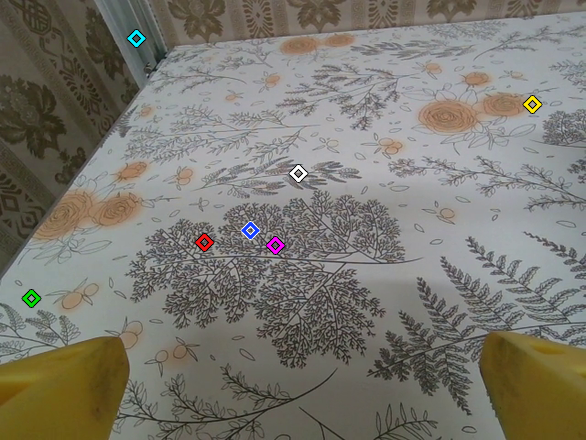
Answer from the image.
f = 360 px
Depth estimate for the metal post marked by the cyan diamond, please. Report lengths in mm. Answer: 415
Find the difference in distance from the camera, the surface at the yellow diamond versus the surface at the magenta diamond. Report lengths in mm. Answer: 48
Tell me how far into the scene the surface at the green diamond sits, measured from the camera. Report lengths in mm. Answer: 204
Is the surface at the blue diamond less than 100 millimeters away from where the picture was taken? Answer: no
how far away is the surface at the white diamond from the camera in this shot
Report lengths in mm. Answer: 239
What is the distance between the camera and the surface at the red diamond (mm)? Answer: 213
